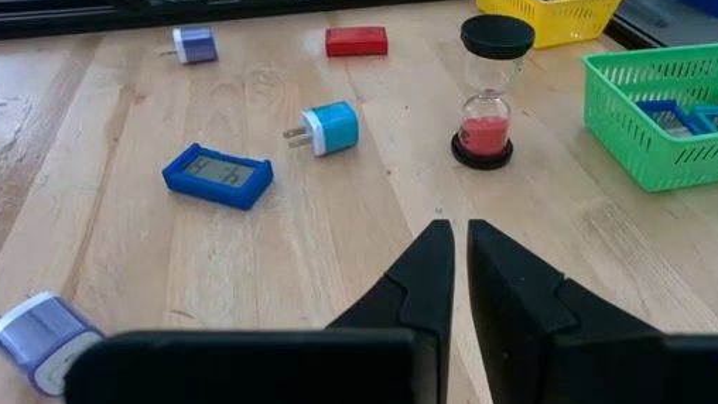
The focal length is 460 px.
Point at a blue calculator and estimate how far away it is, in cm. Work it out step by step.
Pixel: (224, 178)
Opposite edges: (169, 163), (265, 187)
Size in the image = sqrt((265 - 169)^2 + (187 - 163)^2) = 99 px
Real size ≈ 6.6 cm
Distance = focal length * real size / size in the image = 460 * 6.6 / 99 = 30.7 cm
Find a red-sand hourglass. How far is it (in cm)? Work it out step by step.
Pixel: (498, 36)
Opposite edges: (486, 168), (499, 16)
Size in the image = sqrt((499 - 486)^2 + (168 - 16)^2) = 153 px
Real size ≈ 10.4 cm
Distance = focal length * real size / size in the image = 460 * 10.4 / 153 = 31.3 cm
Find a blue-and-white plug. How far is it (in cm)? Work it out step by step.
Pixel: (328, 133)
Opposite edges: (290, 139), (357, 119)
Size in the image = sqrt((357 - 290)^2 + (139 - 119)^2) = 70 px
Real size ≈ 5.1 cm
Distance = focal length * real size / size in the image = 460 * 5.1 / 70 = 33.5 cm
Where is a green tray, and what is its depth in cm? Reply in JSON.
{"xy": [717, 74], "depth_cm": 38.5}
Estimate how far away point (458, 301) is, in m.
0.249
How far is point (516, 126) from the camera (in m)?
0.376
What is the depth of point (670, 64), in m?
0.375
